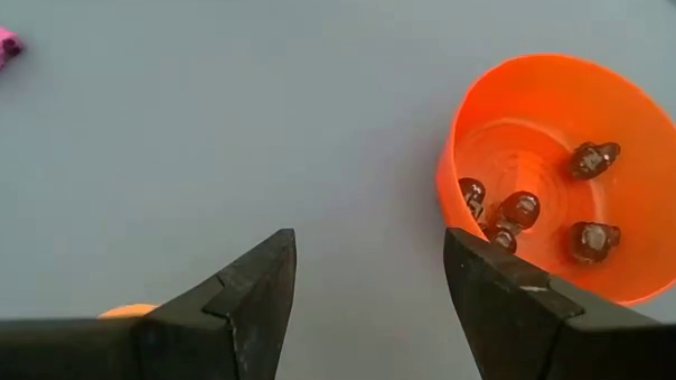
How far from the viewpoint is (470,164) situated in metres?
0.200

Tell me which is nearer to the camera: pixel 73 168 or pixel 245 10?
pixel 73 168

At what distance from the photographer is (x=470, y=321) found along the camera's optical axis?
9.5 centimetres

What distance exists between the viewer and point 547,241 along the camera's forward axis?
19.1 cm

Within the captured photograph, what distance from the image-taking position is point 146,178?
0.187 meters

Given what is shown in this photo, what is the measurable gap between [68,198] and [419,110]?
191 millimetres

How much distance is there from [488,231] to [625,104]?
0.094 m

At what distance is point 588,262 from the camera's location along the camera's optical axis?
0.181m

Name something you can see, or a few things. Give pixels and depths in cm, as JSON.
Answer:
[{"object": "red-orange bowl", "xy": [564, 176], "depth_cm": 20.3}]

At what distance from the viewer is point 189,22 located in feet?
0.710

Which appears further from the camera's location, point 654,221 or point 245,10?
point 245,10

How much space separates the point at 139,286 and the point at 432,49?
0.684 ft

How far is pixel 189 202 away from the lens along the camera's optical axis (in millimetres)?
185

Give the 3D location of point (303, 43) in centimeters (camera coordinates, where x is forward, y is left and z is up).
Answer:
(21.8, 2.1, 8.9)

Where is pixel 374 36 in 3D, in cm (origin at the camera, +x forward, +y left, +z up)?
(22.3, -2.3, 9.5)

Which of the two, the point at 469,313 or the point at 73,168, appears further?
the point at 73,168

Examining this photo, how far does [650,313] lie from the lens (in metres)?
0.186

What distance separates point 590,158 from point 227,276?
199mm
